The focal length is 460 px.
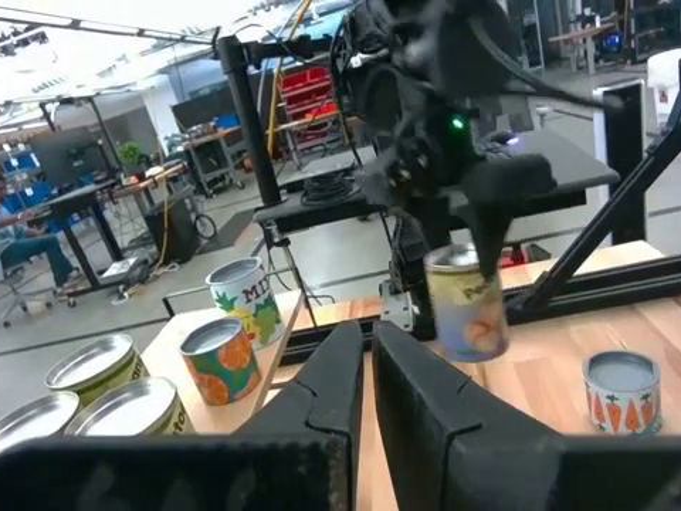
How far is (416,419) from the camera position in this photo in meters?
0.070

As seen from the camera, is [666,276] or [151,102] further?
[151,102]

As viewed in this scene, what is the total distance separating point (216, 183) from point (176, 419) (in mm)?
5573

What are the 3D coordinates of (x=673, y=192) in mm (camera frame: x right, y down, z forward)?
(2098, -398, 2950)

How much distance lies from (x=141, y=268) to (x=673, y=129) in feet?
12.700

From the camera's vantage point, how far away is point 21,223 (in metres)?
4.056

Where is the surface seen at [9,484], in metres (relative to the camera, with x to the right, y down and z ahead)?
(-0.026, 0.018, 0.034)

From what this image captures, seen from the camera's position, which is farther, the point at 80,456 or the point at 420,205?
the point at 420,205

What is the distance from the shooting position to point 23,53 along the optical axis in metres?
4.475

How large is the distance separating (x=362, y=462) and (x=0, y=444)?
0.349m

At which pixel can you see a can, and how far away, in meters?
(470, 301), 0.427 meters

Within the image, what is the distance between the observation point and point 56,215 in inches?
144.98

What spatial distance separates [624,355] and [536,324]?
183 mm

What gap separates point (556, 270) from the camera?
0.630 metres

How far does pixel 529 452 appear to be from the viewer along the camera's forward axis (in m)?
0.040

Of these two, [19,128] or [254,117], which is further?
[19,128]

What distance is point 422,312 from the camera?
0.690 m

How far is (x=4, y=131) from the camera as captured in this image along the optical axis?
15.219ft
